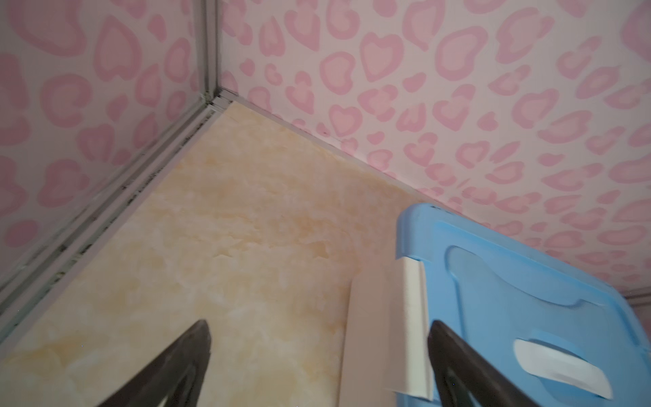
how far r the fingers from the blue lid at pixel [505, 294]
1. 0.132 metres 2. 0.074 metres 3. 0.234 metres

3. 0.234 metres

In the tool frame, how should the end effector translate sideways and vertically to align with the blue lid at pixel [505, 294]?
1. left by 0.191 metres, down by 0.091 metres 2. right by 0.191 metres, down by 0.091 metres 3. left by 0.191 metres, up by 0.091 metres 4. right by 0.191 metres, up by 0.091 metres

2. right by 0.191 metres, down by 0.091 metres

